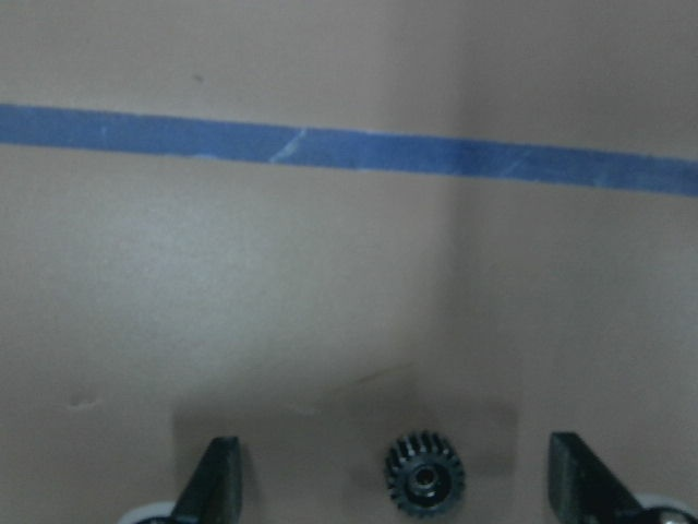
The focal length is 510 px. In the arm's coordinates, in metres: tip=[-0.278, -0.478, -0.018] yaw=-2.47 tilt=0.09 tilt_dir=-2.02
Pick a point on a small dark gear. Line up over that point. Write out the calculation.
Small dark gear: at (425, 474)
Where the gripper would land: (391, 445)
Error right in the picture ≈ 0.008 m
Error up in the picture ≈ -0.003 m
Picture right, in the arm's axes = (cos(yaw), sin(yaw)) = (cos(-2.47), sin(-2.47)) = (-0.783, -0.622)
Picture up, in the arm's axes = (-sin(yaw), cos(yaw)) = (0.622, -0.783)
Move = error right × picture right + error up × picture up = 0.008 × (-0.783, -0.622) + (-0.003) × (0.622, -0.783) = (-0.008, -0.003) m
New position = tip + move = (-0.278, -0.478) + (-0.008, -0.003) = (-0.286, -0.481) m
Distance to move = √((-0.008)² + (-0.003)²) = 0.009 m
Lined up already (within 0.02 m)? 0.009 < 0.02, so yes
